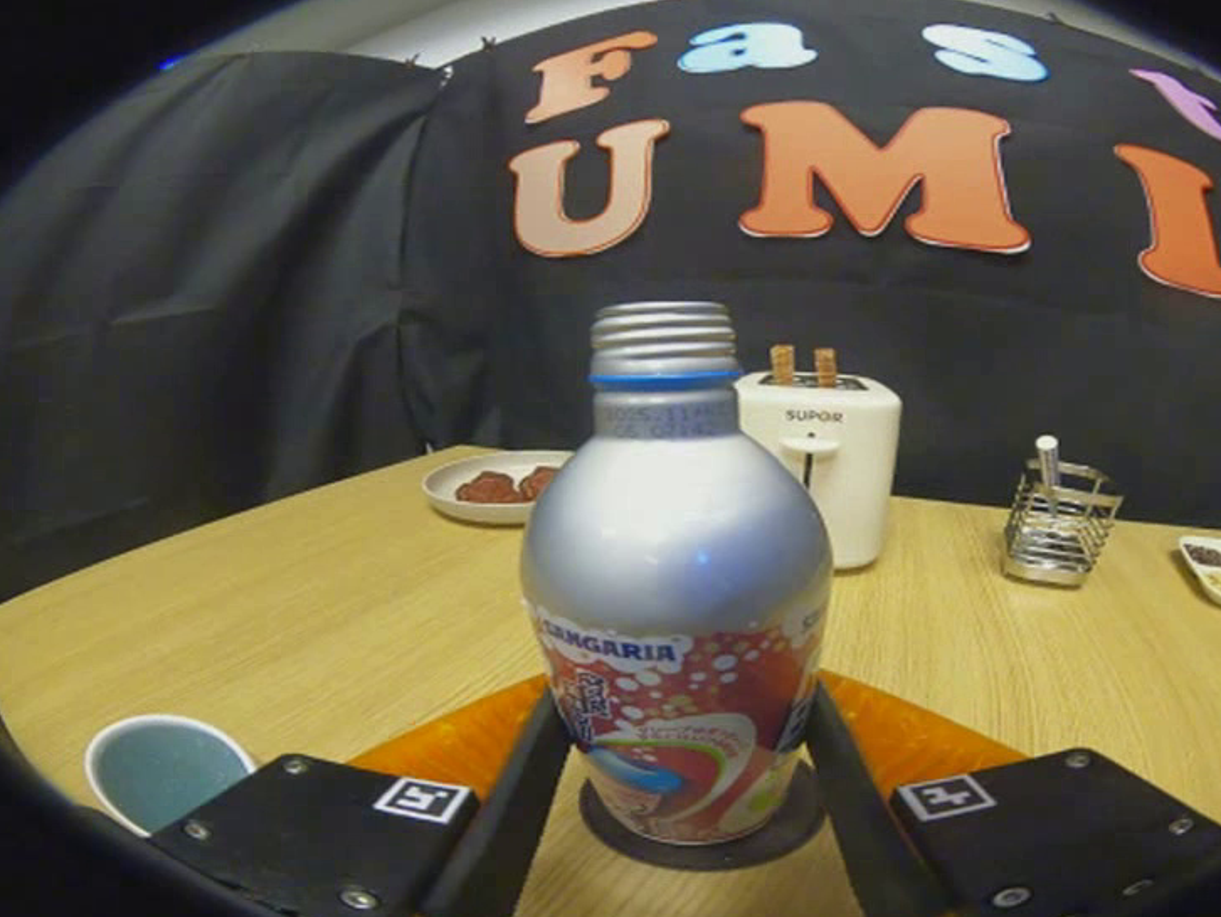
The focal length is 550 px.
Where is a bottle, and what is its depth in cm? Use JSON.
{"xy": [676, 539], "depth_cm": 9.2}
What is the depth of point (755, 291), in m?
0.739
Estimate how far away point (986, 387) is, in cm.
65.4
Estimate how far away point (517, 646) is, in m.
0.294
